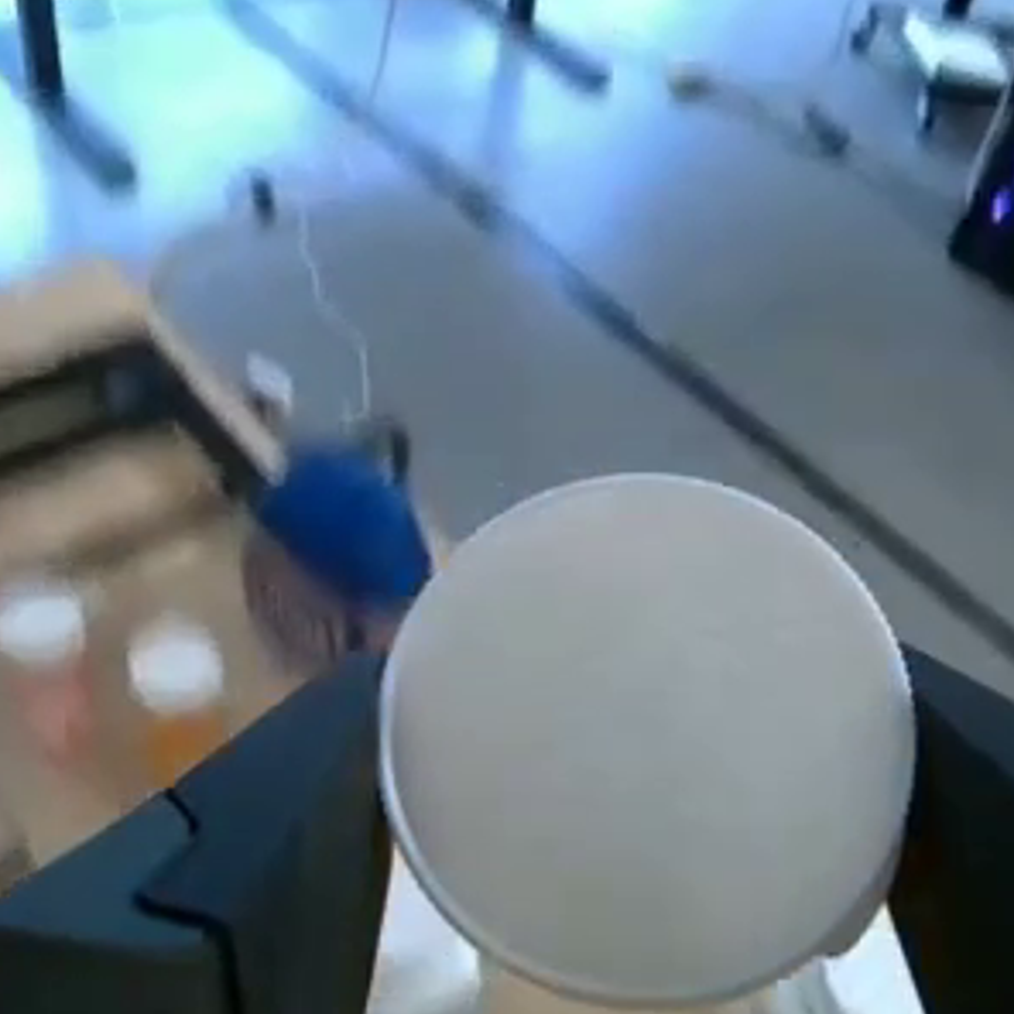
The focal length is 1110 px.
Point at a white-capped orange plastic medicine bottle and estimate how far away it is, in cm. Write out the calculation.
Location: (649, 745)
Edge pixels: (649, 474), (649, 1012)
Size in the image = 1012 - 474 = 538 px
Physical size ~ 4.4 cm
Depth = focal length * physical size / size in the image = 1110 * 4.4 / 538 = 9.1 cm
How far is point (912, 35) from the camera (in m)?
3.237
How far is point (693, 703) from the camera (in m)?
0.092
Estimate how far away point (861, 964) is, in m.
0.281
